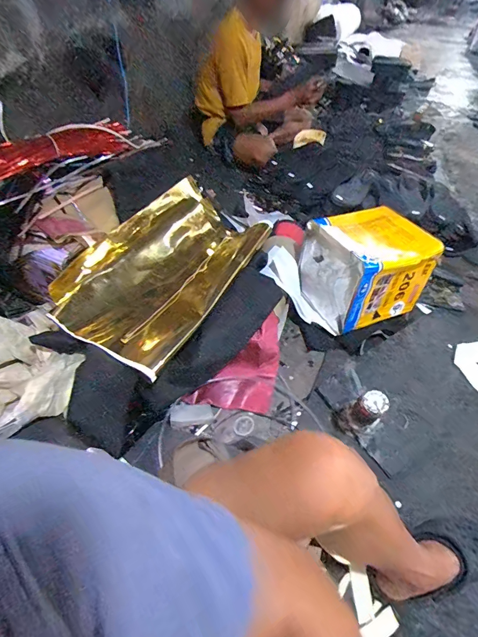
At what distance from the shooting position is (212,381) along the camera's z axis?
2.903ft

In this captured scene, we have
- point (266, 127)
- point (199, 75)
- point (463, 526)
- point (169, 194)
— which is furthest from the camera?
point (266, 127)

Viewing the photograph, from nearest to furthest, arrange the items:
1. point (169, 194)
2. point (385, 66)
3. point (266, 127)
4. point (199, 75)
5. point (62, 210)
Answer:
point (62, 210)
point (169, 194)
point (199, 75)
point (266, 127)
point (385, 66)

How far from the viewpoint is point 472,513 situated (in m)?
0.715

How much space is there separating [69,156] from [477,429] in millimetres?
1185

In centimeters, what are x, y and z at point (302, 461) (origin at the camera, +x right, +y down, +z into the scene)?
(6.6, 14.9, 37.4)

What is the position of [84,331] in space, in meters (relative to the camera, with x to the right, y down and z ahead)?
(-0.338, 0.029, 0.786)

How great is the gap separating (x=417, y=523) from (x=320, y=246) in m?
0.658

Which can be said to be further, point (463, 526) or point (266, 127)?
point (266, 127)

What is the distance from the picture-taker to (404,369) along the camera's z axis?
3.028 ft

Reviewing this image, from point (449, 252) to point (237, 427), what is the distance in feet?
3.155

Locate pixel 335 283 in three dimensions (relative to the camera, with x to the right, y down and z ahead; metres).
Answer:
(0.253, -0.092, 0.945)

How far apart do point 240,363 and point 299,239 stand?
49.5 centimetres

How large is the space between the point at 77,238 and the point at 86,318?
183 millimetres

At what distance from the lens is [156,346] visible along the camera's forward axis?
2.566 feet

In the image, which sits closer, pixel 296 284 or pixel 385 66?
pixel 296 284

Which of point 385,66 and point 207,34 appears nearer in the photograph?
point 207,34

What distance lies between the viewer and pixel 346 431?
0.819 meters

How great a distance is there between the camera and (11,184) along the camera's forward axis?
2.735 feet

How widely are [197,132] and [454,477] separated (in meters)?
1.469

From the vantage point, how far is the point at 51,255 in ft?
2.683

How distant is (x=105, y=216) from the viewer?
0.956 meters

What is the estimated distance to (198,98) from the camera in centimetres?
137.7
